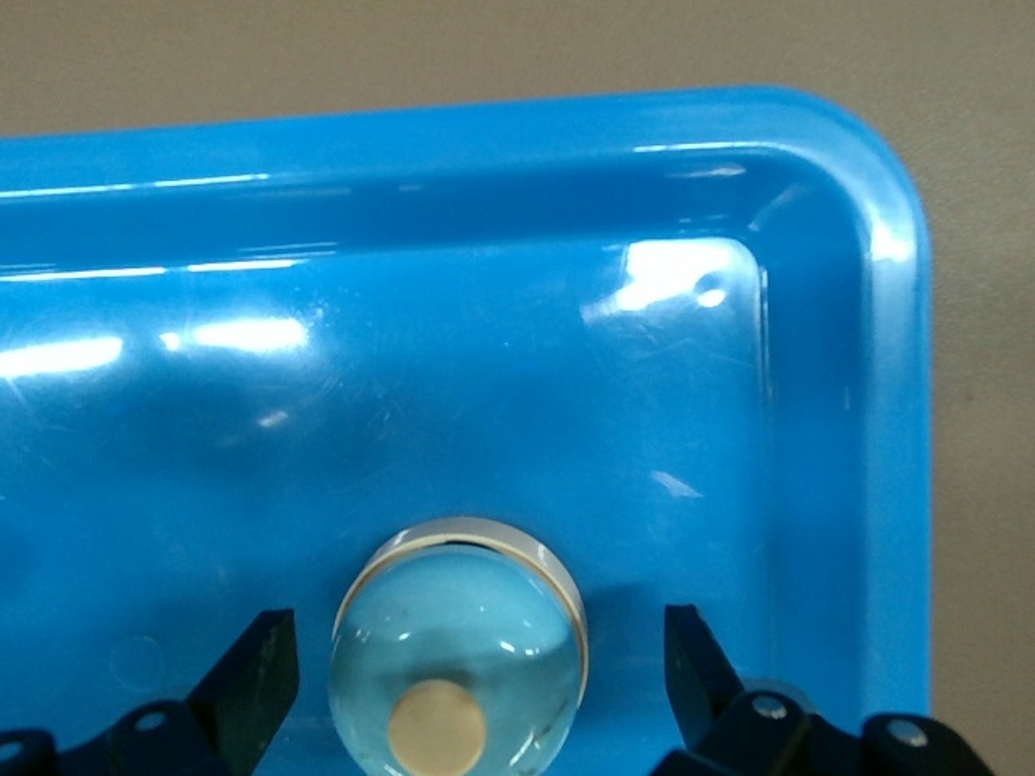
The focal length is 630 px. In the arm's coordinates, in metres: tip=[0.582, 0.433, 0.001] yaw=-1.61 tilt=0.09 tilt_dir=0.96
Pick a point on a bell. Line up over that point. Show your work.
Bell: at (458, 657)
Going straight down, the gripper lands at: (479, 618)
Offset right in the picture ≈ 0.000 m
Offset up in the picture ≈ 0.005 m, after correcting for the viewing angle (in raw pixels, the point is below the landing spot)
Picture right, in the arm's axes = (cos(yaw), sin(yaw)) = (cos(-1.61), sin(-1.61)) = (-0.039, -0.999)
Picture up, in the arm's axes = (-sin(yaw), cos(yaw)) = (0.999, -0.039)
Move = offset right · picture right + offset up · picture up = 0.000 · (-0.039, -0.999) + 0.005 · (0.999, -0.039) = (0.005, 0.000) m
Goal = tip + move = (0.582, 0.433) + (0.005, 0.000) = (0.587, 0.433) m
Length of the move = √(0.005² + 0.000²) = 0.005 m
Lined up before the move (within 0.02 m)? 0.005 < 0.02, so yes
